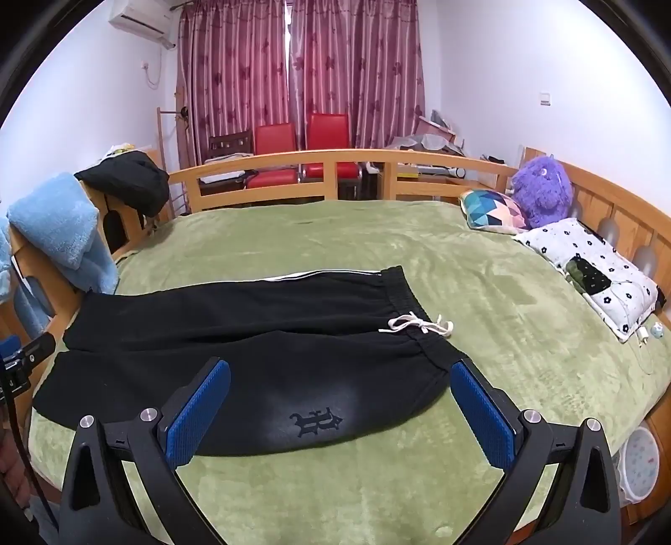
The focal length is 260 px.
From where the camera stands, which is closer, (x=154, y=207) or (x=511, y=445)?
(x=511, y=445)

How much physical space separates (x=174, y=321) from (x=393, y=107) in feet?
8.216

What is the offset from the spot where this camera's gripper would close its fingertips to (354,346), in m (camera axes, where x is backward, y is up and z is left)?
(-0.303, -0.067, -0.022)

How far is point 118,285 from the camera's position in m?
0.638

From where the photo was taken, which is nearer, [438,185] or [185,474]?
[185,474]

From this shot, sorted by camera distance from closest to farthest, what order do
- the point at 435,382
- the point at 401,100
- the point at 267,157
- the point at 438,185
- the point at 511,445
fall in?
the point at 511,445
the point at 435,382
the point at 267,157
the point at 438,185
the point at 401,100

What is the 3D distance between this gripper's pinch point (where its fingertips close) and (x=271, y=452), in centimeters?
27.7

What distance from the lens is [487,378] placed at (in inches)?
15.30

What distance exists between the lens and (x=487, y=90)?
1.284 meters

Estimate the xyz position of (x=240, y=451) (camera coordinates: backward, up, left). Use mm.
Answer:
(-290, -235, 141)

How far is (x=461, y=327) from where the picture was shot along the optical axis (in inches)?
19.95

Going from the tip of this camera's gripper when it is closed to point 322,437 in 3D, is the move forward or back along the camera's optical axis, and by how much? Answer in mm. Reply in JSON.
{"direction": "forward", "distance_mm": 189}

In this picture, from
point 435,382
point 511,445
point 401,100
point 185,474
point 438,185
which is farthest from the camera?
point 401,100

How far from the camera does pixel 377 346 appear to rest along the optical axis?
43.9 cm

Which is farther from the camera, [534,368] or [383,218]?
[383,218]

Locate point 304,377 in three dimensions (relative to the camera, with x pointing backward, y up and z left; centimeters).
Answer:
(-39.1, -14.7, 5.8)

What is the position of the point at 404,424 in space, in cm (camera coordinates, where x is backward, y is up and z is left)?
(-33.5, -20.6, -9.4)

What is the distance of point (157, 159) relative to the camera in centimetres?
90.4

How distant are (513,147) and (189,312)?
188.8 cm

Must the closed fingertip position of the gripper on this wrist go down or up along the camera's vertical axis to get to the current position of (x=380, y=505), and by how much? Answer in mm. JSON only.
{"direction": "down", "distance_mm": 240}

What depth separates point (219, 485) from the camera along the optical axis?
0.241 m

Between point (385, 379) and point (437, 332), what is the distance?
14.9 cm

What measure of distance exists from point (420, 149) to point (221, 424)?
2099mm

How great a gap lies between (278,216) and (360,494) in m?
0.981

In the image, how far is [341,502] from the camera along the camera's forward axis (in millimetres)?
240

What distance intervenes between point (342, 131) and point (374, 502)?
2.348m

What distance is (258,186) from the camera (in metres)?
1.668
